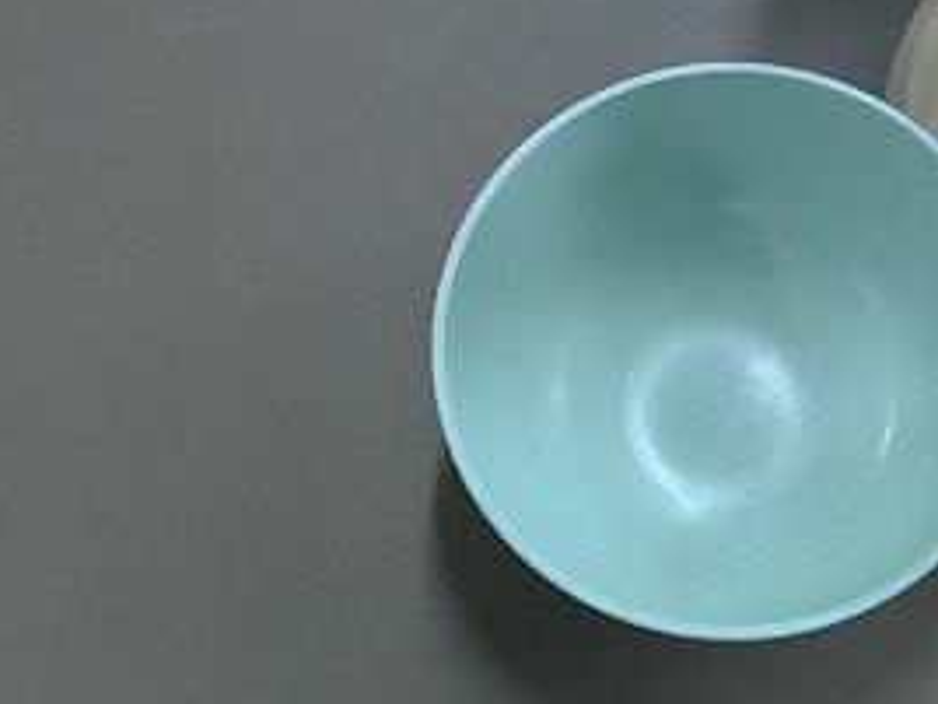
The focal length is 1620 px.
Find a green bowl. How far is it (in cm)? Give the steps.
Pixel: (736, 348)
Opposite edges: (603, 610), (859, 97)
Size in pixels = √((859 − 603)² + (610 − 97)²) = 573 px
True size ≈ 13.3 cm
Distance = focal length × true size / size in pixels = 1620 × 13.3 / 573 = 37.6 cm
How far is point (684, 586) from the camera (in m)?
0.383
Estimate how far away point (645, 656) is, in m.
0.408
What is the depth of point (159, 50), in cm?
44.2
